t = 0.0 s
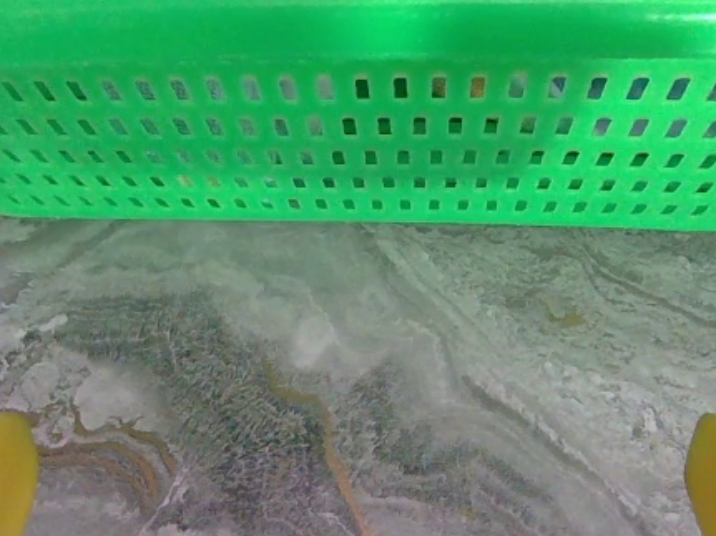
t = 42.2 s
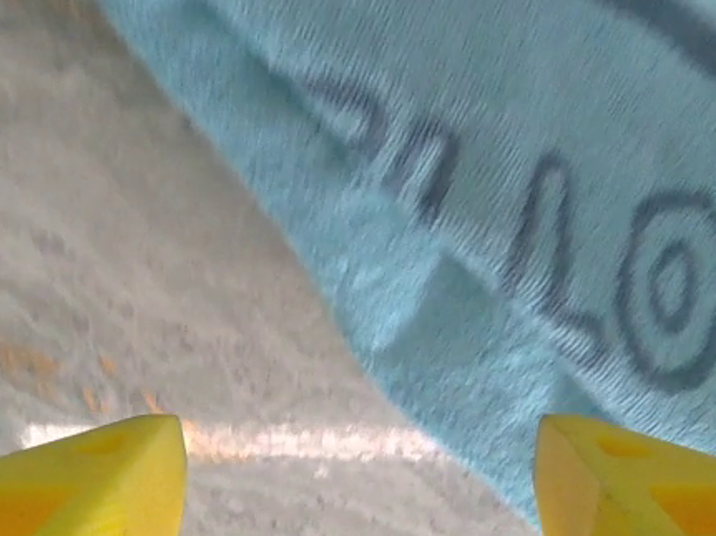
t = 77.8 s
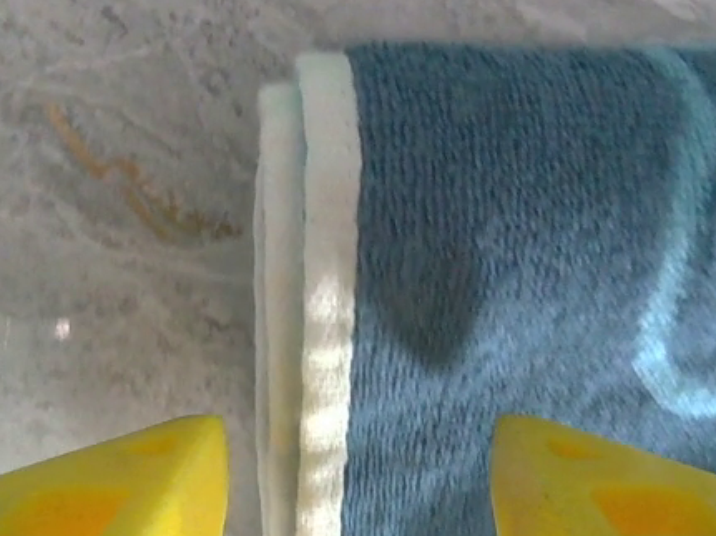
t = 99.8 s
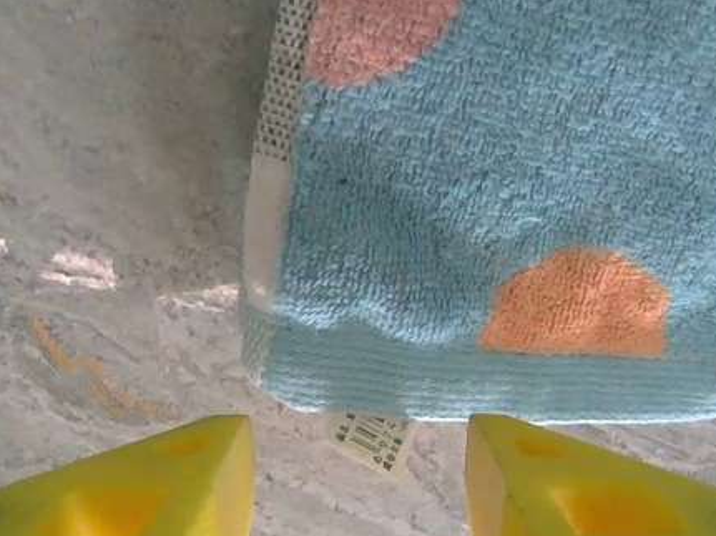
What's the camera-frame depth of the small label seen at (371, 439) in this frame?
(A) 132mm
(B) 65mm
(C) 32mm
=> A
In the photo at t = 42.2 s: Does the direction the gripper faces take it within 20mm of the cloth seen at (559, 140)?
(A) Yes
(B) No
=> B
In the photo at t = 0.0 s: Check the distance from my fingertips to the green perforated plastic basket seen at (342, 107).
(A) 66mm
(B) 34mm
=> A
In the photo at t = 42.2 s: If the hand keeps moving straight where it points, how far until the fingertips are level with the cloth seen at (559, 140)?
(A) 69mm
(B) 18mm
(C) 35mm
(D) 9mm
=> A
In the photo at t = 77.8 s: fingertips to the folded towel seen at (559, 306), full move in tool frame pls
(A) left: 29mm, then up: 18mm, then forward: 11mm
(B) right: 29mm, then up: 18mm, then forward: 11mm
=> B
